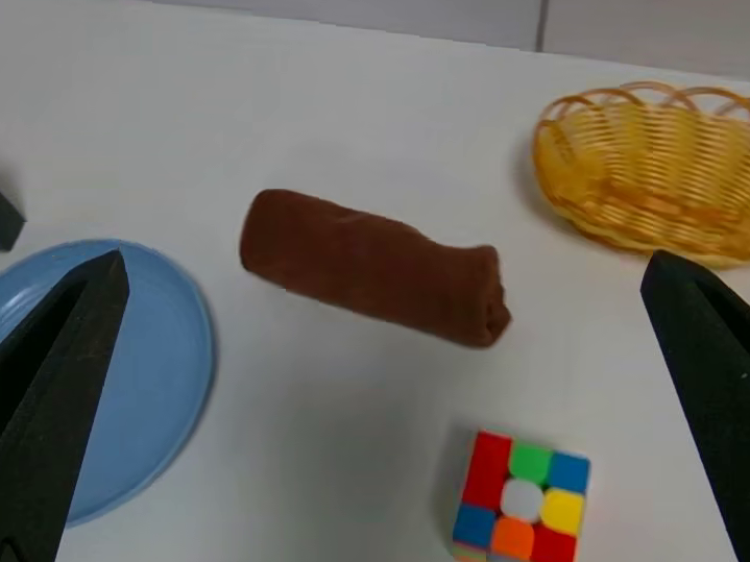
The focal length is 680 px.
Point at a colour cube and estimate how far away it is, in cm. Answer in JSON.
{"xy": [525, 488], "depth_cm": 32.0}
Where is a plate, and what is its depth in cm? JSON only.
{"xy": [159, 376], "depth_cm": 43.8}
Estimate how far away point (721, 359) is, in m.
0.093
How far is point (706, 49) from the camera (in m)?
0.478
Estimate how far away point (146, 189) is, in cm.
52.6
